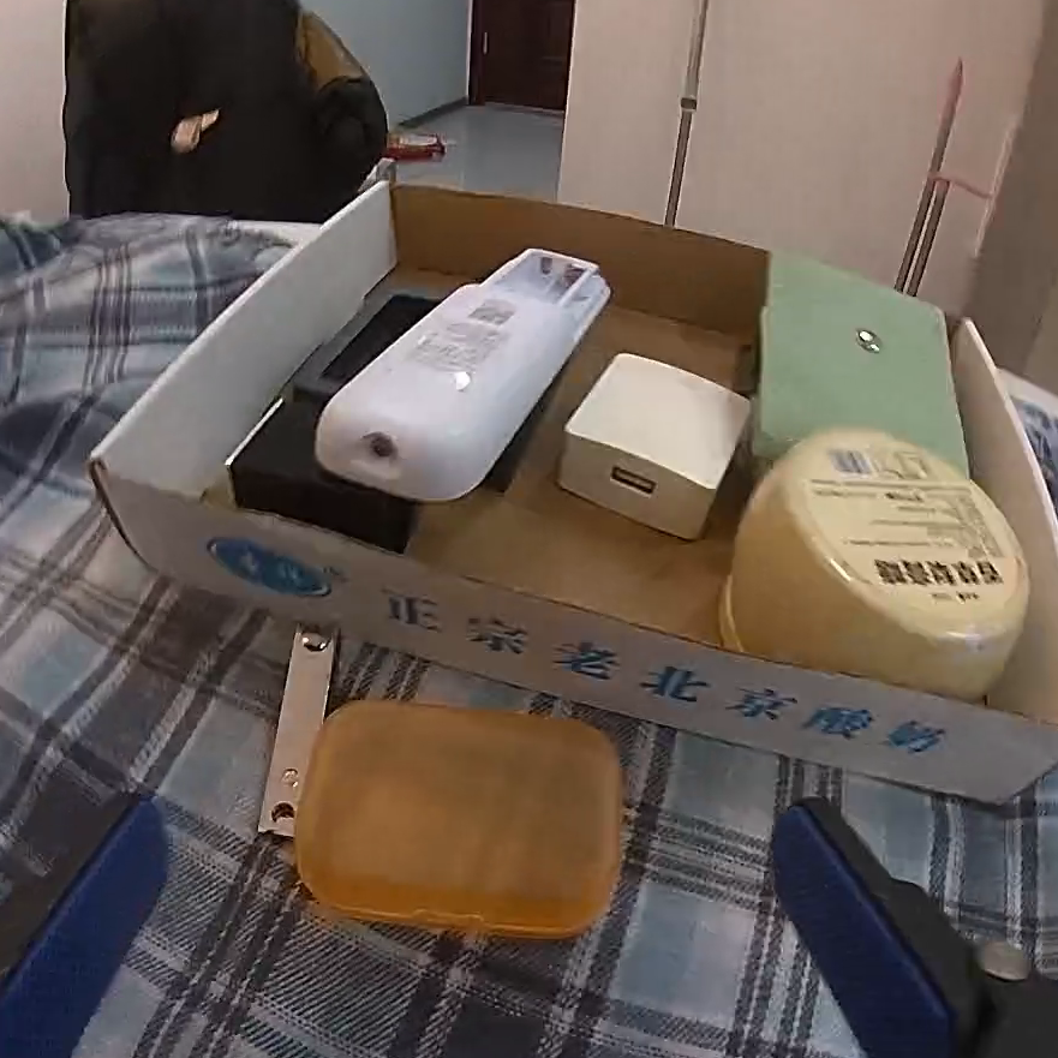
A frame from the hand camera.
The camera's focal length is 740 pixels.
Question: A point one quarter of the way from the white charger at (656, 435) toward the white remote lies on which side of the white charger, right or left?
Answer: left

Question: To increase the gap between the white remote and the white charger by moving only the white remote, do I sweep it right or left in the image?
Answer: left

